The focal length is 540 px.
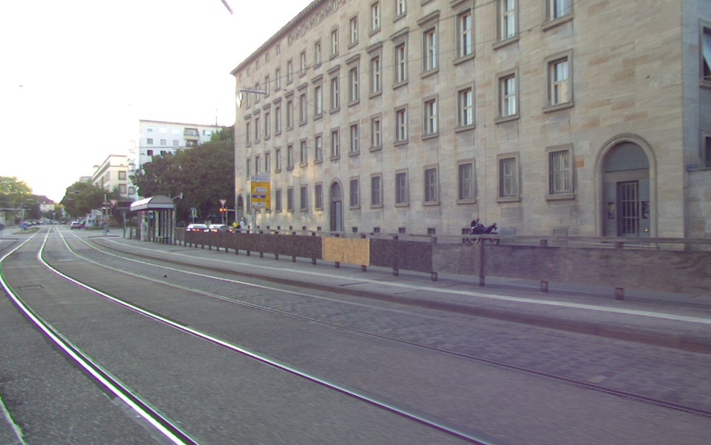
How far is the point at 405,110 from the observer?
35.7 m

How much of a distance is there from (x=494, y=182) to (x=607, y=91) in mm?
7684

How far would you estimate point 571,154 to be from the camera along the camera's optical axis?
78.2 feet

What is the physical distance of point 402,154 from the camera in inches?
1422

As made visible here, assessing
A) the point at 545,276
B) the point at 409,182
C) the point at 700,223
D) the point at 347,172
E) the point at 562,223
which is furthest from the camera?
the point at 347,172

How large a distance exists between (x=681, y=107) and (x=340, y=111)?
28.5 m

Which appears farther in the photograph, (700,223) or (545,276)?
(700,223)

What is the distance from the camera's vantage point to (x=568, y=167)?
2411 cm

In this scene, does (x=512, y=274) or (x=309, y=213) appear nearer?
(x=512, y=274)

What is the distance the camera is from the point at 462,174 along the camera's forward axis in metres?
30.9

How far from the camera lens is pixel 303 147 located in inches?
2036

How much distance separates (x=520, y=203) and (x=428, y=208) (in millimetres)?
7759

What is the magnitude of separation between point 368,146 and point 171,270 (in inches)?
917

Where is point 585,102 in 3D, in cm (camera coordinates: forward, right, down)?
(2320, 1014, -515)

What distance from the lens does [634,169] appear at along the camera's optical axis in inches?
843

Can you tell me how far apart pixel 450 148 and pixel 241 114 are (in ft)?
140

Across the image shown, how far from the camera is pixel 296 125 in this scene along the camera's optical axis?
52.6 m

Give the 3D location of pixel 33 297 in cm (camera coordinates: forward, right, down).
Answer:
(1195, -679, 153)

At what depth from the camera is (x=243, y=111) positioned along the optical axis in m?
67.1

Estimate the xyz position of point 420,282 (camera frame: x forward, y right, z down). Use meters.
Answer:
(12.14, 1.47, 1.31)

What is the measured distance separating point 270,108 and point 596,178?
139 feet

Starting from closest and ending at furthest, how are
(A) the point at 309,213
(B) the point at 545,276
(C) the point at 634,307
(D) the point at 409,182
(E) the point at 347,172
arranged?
(C) the point at 634,307, (B) the point at 545,276, (D) the point at 409,182, (E) the point at 347,172, (A) the point at 309,213
